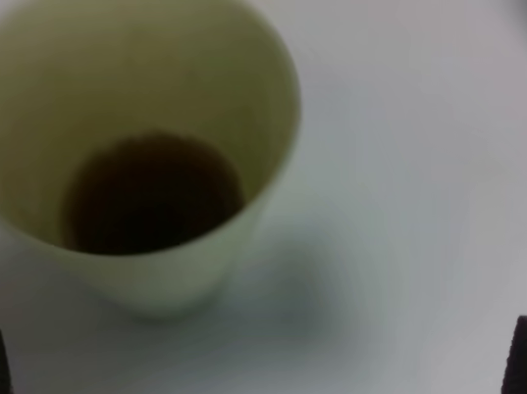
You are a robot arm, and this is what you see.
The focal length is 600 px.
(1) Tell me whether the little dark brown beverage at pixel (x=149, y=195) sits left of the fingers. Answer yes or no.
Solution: Yes
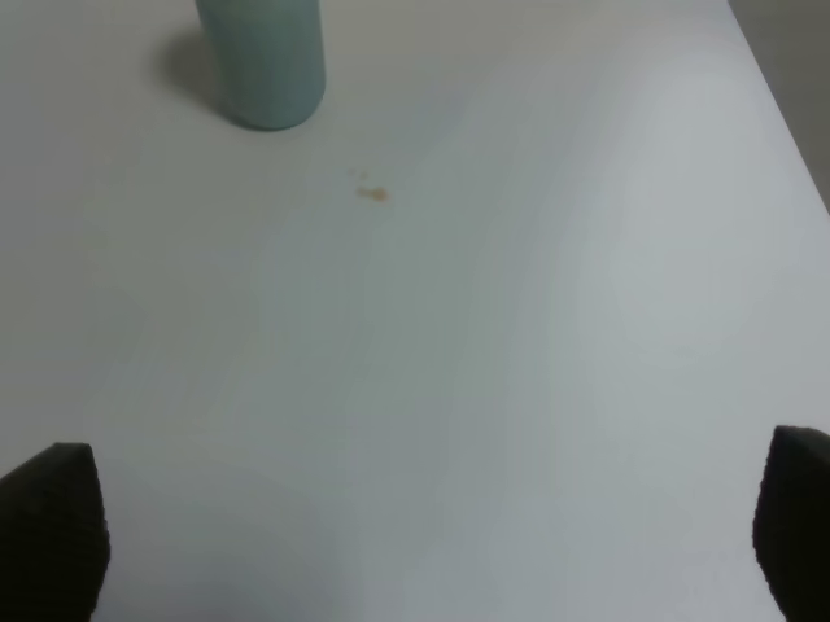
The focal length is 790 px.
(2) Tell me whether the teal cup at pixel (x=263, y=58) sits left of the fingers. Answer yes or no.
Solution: Yes
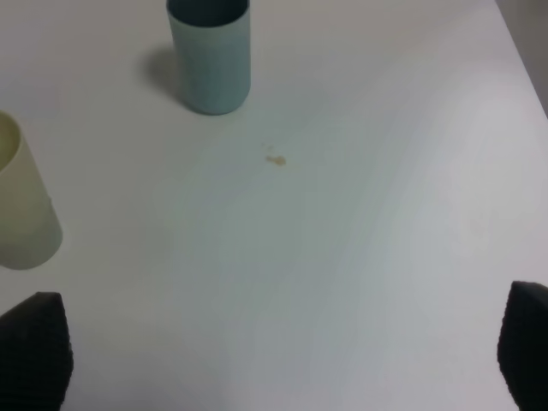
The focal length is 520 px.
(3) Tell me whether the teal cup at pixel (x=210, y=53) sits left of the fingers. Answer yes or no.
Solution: Yes
